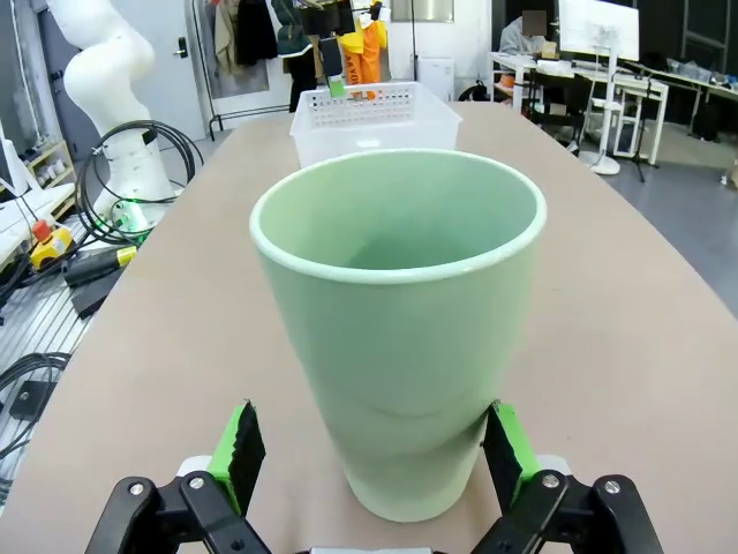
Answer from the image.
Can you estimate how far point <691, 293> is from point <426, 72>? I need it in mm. about 3655 millimetres
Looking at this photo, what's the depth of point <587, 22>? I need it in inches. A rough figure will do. about 82 inches
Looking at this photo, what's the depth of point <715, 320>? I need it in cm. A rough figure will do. about 28 centimetres
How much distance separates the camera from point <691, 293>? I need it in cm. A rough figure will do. about 31 centimetres
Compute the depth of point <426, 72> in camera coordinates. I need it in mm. about 3376 millimetres
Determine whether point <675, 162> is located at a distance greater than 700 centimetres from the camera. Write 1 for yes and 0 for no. 0
